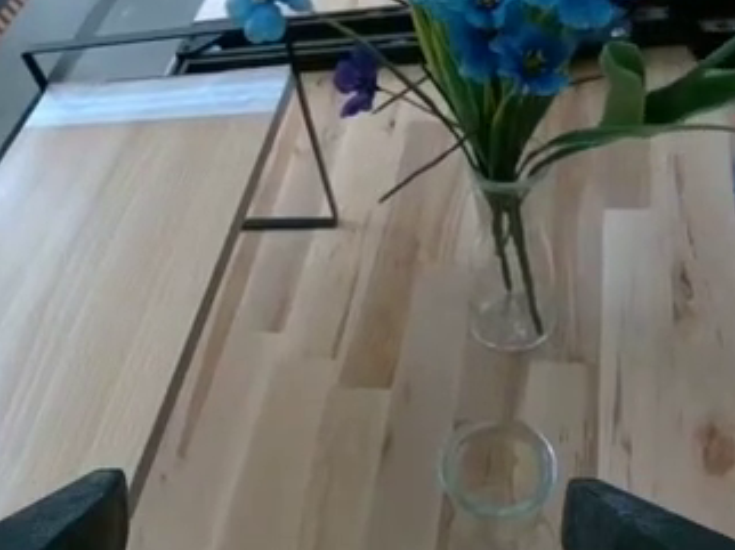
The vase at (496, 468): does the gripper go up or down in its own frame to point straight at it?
down
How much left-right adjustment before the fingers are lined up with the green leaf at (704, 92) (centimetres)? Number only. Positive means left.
-17.8
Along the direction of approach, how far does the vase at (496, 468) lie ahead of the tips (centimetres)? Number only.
18.6
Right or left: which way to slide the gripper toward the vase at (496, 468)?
right
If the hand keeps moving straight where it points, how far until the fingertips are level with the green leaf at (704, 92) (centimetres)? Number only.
26.4
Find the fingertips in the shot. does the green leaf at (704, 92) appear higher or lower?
higher
